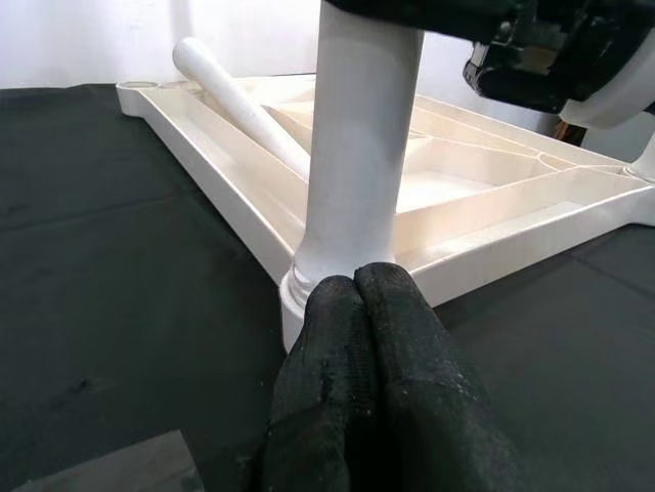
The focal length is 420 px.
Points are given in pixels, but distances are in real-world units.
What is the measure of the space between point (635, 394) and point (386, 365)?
0.177 m

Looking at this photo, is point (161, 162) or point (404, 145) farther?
point (161, 162)

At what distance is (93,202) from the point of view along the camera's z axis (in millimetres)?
288

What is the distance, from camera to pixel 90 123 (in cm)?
43.6

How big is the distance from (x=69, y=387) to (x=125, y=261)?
0.087m

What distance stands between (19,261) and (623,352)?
0.318m

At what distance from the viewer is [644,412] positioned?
0.560 ft

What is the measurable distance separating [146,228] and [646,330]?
0.293 metres

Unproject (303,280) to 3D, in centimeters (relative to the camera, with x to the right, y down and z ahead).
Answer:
(-0.8, 1.0, 13.8)

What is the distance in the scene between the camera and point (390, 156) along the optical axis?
0.115 metres

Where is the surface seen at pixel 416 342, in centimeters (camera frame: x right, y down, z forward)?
(1.4, 1.5, 6.5)

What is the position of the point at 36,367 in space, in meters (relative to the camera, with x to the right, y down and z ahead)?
(-0.118, 0.048, 0.168)

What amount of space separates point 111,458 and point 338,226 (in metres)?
0.108

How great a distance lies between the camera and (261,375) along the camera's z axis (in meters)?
0.170

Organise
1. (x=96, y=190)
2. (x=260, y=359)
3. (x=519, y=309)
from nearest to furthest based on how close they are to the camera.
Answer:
(x=260, y=359) → (x=519, y=309) → (x=96, y=190)

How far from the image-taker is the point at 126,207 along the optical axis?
0.936 feet

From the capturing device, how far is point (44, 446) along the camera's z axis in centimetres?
14.1

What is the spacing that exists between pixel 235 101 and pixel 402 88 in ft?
0.921

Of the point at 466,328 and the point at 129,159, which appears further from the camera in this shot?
the point at 129,159

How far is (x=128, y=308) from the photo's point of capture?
201 millimetres

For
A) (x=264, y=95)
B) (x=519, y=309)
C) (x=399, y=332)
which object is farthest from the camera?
(x=264, y=95)

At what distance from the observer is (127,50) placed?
0.574m

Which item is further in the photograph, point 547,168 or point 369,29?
point 547,168
